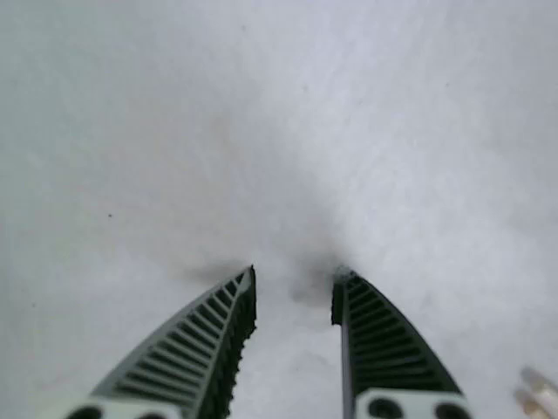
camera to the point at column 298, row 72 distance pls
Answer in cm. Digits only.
10.6
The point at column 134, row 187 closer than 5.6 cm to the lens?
no
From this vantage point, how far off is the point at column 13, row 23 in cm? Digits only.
10.0
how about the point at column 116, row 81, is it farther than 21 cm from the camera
no
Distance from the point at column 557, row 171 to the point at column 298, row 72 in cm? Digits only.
8.2
